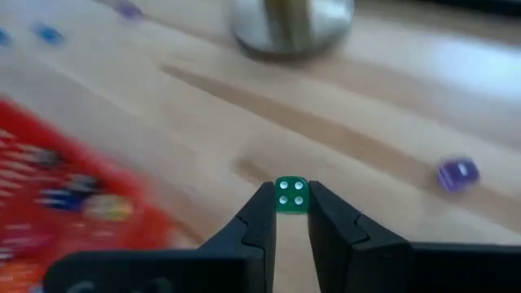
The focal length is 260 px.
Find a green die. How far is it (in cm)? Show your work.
Pixel: (291, 187)
Edge pixels: (292, 176), (292, 213)
Size in the image = 213 - 176 = 37 px
Physical size ≈ 1.4 cm
Distance from the camera = focal length · physical size / size in the image = 260 · 1.4 / 37 = 9.8 cm
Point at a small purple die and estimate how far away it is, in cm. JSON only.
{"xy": [458, 173], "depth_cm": 13.9}
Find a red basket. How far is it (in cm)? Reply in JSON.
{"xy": [53, 232], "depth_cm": 17.0}
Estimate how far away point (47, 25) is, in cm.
29.6
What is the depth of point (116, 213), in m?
0.163
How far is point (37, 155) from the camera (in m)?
0.190
